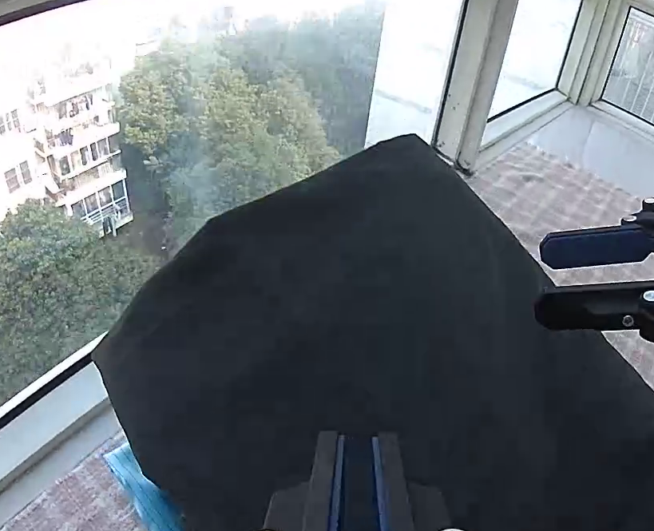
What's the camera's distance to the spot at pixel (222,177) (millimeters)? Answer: 436 millimeters, roughly.
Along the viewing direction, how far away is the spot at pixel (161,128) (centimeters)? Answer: The camera is 36 centimeters from the spot at pixel (161,128).
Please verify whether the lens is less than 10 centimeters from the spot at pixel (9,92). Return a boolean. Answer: False
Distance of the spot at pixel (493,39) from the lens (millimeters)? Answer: Its depth is about 624 millimeters.
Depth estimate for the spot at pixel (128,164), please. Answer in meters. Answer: Depth: 0.35 meters.
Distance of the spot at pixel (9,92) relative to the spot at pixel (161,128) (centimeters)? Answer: It comes to 13 centimeters.
